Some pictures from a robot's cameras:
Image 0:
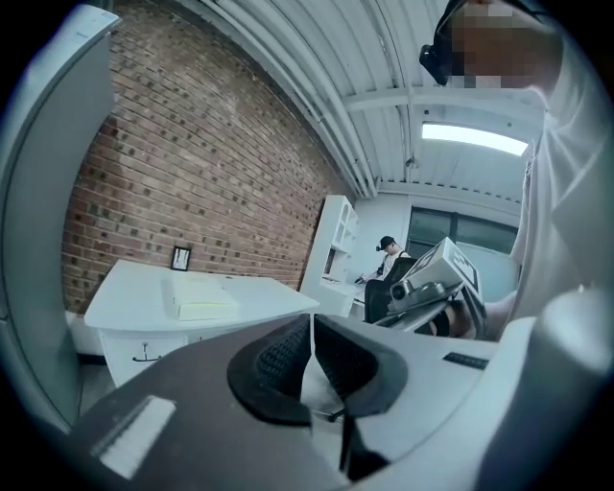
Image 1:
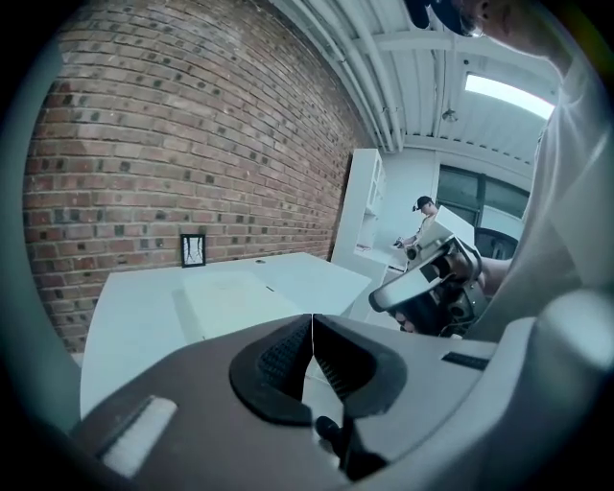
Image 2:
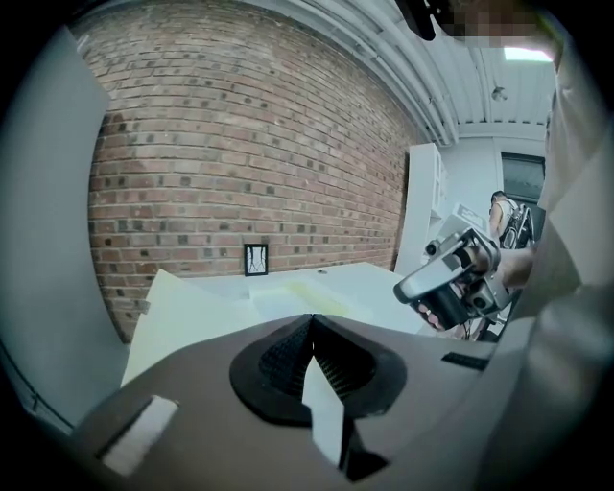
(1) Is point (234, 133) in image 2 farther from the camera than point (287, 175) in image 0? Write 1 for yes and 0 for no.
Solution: 0
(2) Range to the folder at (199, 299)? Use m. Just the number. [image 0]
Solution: 0.438
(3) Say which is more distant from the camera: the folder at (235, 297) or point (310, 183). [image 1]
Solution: point (310, 183)
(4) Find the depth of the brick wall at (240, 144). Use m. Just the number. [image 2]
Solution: 0.527
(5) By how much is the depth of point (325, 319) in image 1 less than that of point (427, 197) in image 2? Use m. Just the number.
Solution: 1.006
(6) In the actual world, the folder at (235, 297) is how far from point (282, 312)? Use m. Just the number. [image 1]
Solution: 0.136
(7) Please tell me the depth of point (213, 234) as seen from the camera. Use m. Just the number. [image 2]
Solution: 0.556
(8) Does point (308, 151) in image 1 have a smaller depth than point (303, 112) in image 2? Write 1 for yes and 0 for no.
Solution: 0
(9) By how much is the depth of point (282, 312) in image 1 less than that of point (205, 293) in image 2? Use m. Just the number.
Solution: 0.087
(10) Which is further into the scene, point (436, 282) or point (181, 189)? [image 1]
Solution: point (181, 189)
